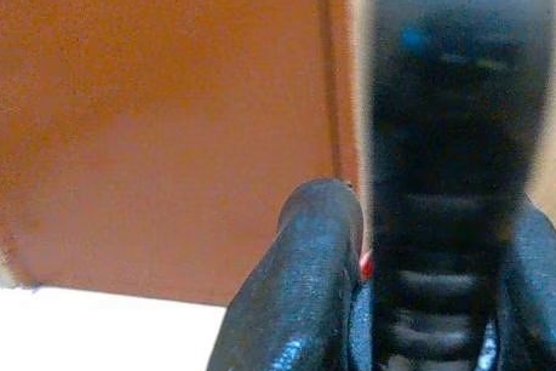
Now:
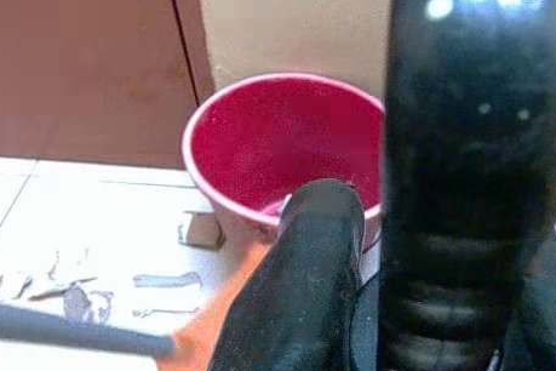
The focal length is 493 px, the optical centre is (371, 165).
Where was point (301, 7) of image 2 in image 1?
hidden
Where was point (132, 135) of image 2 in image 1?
hidden
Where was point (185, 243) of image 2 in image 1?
out of view
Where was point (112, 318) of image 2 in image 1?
out of view
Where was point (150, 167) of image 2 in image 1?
hidden
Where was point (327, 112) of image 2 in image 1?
hidden
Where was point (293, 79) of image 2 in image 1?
hidden
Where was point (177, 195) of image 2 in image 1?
hidden
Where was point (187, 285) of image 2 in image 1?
out of view
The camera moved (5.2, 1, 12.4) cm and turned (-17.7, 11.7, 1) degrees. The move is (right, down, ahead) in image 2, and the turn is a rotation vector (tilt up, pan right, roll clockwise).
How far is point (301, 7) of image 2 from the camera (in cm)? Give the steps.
Same point in image 1: hidden, so can't triangulate
Estimated depth: about 64.8 cm
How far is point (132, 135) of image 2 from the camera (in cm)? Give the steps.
Same point in image 1: hidden, so can't triangulate
Estimated depth: about 86.0 cm
